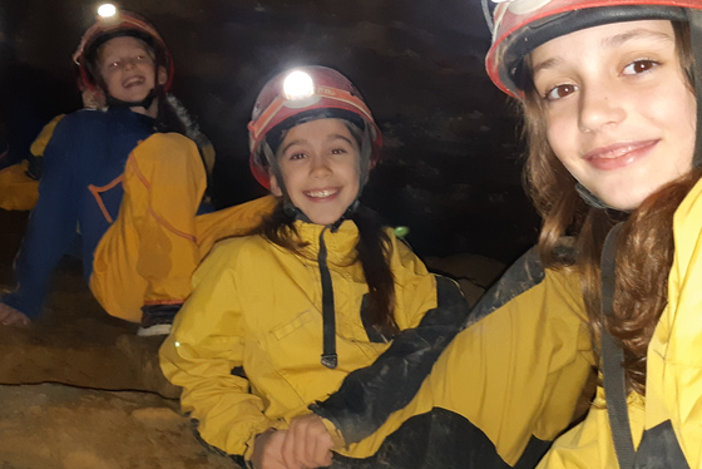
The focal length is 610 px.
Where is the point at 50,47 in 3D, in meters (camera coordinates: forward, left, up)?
(6.09, 2.98, 1.86)

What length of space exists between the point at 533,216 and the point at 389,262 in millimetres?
3075

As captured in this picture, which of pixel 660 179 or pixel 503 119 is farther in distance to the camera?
pixel 503 119

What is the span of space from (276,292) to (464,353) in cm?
73

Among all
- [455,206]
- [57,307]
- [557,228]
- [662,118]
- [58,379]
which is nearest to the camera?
[662,118]

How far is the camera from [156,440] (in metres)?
2.34

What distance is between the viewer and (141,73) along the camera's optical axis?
365 centimetres

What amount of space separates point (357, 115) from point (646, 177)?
62.5 inches

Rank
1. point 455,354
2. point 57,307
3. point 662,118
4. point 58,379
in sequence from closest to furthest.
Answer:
point 662,118 → point 455,354 → point 58,379 → point 57,307

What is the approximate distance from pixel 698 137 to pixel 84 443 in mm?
2170

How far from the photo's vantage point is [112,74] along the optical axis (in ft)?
12.0

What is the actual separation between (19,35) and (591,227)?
6.52m

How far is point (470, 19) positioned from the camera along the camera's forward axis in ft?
12.4

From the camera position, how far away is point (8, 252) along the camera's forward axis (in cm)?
497

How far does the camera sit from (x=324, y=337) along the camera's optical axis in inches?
89.1

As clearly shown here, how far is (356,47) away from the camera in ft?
14.7

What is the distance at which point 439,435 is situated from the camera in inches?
83.5

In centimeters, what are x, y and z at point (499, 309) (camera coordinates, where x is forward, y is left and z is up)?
(209, -51, -26)

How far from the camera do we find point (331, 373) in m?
2.25

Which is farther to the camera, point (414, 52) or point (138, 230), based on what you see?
point (414, 52)

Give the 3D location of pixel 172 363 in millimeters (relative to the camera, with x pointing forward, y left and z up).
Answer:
(2231, 648, -467)

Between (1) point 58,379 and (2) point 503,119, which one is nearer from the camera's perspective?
(1) point 58,379

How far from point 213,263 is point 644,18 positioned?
166 centimetres
